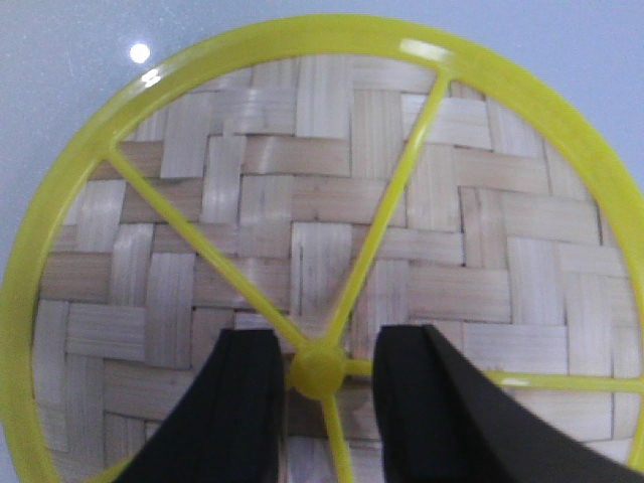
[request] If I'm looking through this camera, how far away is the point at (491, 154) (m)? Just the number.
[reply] 0.153
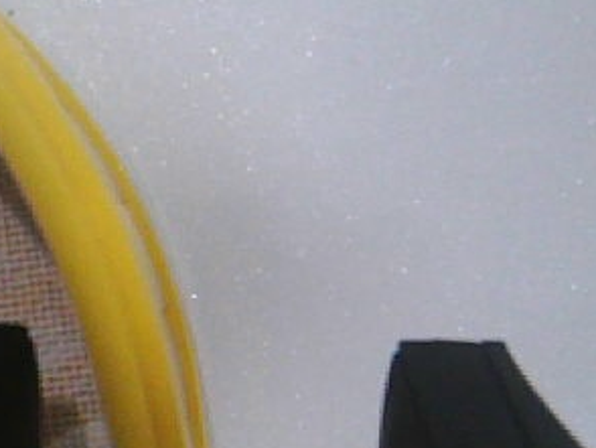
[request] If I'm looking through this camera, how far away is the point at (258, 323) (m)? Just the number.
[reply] 0.173
